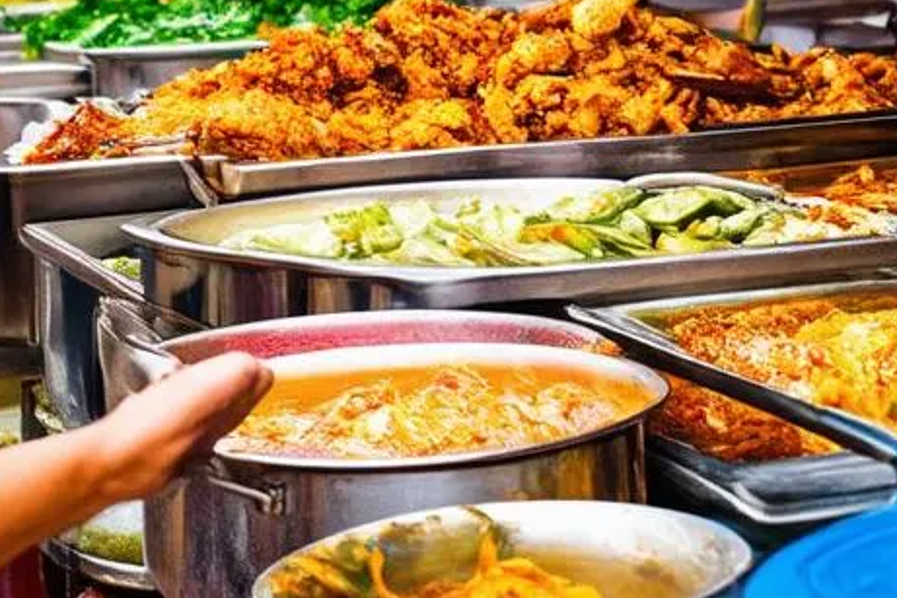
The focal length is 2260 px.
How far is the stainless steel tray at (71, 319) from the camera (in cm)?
341.2
